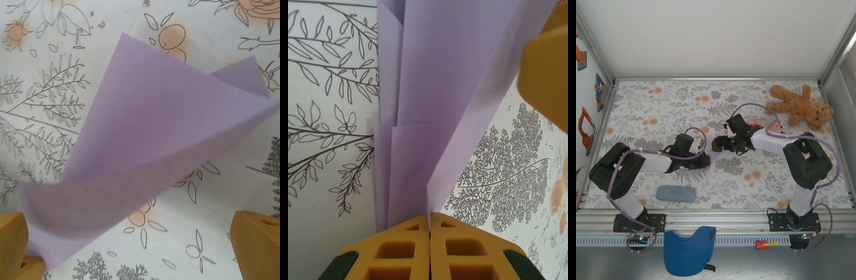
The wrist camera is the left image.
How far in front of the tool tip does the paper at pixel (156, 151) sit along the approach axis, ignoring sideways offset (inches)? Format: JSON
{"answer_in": 1.2}

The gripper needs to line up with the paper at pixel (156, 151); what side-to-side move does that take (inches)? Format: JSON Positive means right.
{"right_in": 0.5}

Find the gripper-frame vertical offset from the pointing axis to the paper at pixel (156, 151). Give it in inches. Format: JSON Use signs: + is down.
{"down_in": -0.7}

